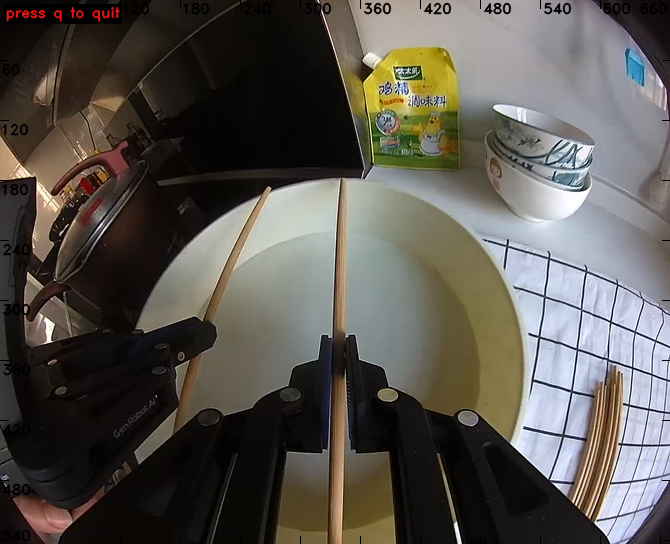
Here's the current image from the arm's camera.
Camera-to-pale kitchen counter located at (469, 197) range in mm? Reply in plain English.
The z-distance from the camera to the pale kitchen counter located at (469, 197) is 273 mm.
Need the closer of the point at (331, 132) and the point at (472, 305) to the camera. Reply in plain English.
When the point at (331, 132) and the point at (472, 305) are compared by distance to the camera, the closer is the point at (472, 305).
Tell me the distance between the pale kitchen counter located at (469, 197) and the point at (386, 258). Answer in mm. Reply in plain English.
Taking depth into account, the pale kitchen counter located at (469, 197) and the point at (386, 258) are 157 mm apart.
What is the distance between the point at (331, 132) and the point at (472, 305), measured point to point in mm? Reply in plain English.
Between the point at (331, 132) and the point at (472, 305), the distance is 269 mm.
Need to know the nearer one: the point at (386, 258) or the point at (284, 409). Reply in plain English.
Out of the point at (386, 258) and the point at (284, 409), closest to the camera is the point at (284, 409).
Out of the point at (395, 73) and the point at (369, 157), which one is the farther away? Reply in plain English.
Of the point at (395, 73) and the point at (369, 157), the one with the larger depth is the point at (369, 157).
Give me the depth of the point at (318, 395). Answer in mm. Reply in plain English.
From the viewpoint of this photo, the point at (318, 395) is 75 mm away.
